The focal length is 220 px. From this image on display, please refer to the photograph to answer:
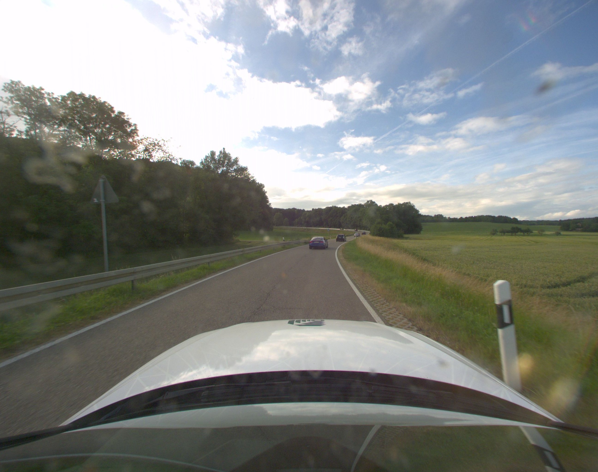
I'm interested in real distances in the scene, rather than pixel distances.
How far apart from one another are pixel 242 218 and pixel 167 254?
1384cm

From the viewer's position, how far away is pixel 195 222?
142 feet

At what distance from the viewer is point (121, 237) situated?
3322 cm

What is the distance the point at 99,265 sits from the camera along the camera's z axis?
88.8 ft

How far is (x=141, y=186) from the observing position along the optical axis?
111ft

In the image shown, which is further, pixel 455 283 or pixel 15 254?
pixel 15 254

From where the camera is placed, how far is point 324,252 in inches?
786

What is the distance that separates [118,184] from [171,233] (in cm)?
1114

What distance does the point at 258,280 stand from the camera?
7.50m

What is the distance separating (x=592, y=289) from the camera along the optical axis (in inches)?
562

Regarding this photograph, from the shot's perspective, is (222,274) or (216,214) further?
(216,214)

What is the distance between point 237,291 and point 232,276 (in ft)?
7.10

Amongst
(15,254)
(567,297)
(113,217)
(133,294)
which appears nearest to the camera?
(133,294)

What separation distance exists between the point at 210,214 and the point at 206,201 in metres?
2.68

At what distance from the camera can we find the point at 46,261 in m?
27.4

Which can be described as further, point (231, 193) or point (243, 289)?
point (231, 193)

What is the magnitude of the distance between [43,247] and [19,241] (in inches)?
79.6

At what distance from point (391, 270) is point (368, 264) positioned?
1.15m

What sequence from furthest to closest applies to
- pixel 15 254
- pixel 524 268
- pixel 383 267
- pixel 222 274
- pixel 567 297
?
pixel 15 254 > pixel 524 268 > pixel 567 297 > pixel 383 267 > pixel 222 274

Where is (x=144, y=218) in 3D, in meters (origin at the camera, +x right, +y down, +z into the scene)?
(-24.58, -2.46, 34.56)

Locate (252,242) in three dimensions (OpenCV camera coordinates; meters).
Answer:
(-11.68, 1.80, 51.58)

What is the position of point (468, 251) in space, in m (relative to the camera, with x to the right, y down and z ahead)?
(27.08, 2.70, 36.59)

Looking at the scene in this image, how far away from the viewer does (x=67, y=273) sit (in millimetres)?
23892
